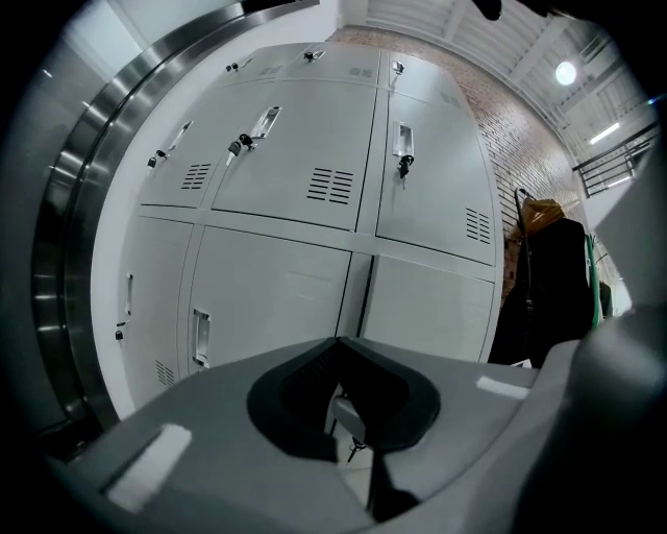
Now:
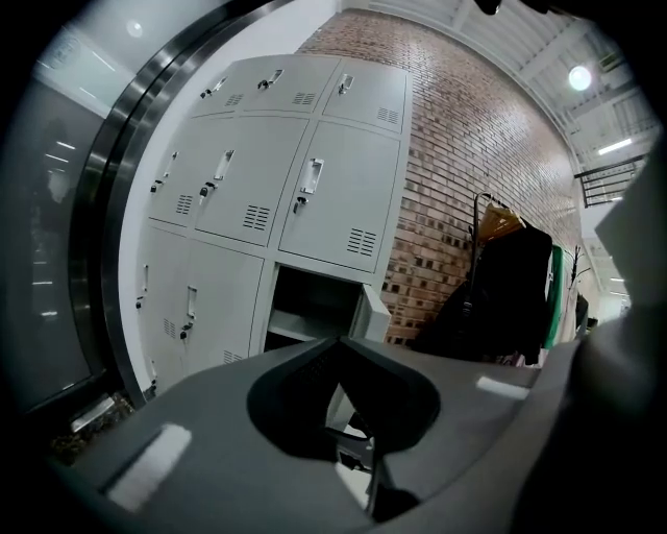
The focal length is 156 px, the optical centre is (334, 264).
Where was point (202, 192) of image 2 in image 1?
[232, 148]
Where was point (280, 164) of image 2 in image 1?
[357, 123]
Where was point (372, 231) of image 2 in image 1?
[484, 212]
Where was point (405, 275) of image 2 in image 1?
hidden
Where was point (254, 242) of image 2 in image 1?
[331, 224]
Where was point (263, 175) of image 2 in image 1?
[333, 133]
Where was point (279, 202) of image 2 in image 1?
[367, 166]
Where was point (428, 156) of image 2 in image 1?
hidden
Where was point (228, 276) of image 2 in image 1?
[278, 289]
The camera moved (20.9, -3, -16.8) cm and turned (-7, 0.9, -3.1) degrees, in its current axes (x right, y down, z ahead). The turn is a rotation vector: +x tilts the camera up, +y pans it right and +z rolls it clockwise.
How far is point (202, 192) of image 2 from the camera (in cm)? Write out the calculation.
Same point in image 1: (232, 148)
Lens distortion: too large to triangulate
Depth by eye ≈ 34.7 cm
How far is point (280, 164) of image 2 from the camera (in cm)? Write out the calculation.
Same point in image 1: (357, 123)
Lens distortion: too large to triangulate
Depth by eye ≈ 38.5 cm
